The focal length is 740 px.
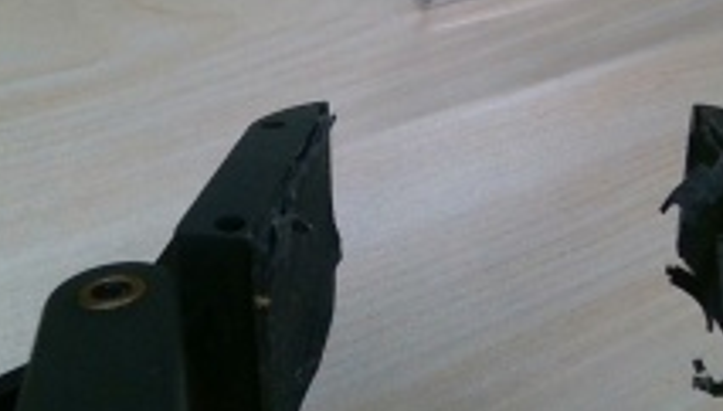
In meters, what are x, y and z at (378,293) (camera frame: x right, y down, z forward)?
(0.004, 0.018, 0.155)

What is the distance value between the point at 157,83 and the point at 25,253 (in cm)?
4.8

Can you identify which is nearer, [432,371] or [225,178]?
[225,178]

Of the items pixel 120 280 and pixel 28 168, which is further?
pixel 28 168

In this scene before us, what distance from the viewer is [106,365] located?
61mm

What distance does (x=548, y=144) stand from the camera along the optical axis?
7.09 inches

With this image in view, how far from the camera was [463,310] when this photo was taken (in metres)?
0.155

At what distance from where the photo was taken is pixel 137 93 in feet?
0.571

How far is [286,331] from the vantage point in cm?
7.9

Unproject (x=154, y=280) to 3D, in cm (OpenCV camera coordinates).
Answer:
(-1.9, 0.7, 7.1)

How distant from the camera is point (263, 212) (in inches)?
2.97

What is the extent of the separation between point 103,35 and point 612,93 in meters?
0.131

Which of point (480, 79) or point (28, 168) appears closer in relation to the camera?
point (28, 168)

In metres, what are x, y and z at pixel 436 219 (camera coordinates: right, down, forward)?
(0.017, 0.003, 0.166)

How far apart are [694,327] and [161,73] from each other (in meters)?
0.135

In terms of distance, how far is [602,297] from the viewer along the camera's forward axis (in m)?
0.160

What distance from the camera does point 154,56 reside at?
18.0 centimetres

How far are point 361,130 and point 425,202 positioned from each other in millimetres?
24

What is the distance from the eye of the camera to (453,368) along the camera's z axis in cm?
14.9

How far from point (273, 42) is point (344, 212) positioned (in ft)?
0.170

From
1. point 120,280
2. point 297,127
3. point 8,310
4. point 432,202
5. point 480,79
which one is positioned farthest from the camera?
point 480,79

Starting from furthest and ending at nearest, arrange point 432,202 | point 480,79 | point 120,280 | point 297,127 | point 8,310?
point 480,79 → point 432,202 → point 8,310 → point 297,127 → point 120,280
